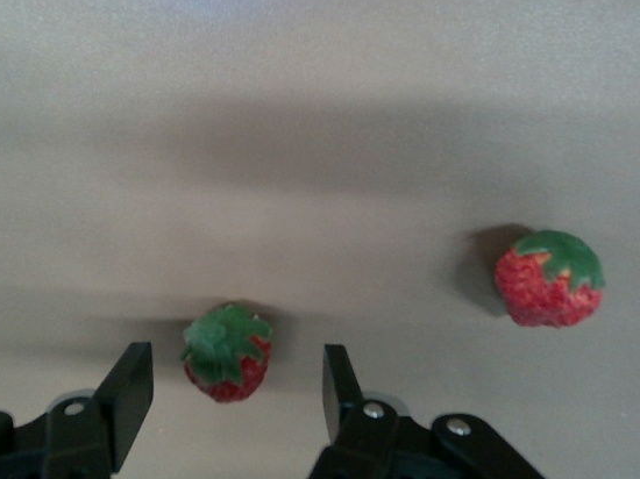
- the strawberry located at (x=227, y=351) up/down from approach axis (gripper frame): up: 1.3 centimeters
- the strawberry located at (x=227, y=351) side-to-side offset: left: 0.3 centimeters
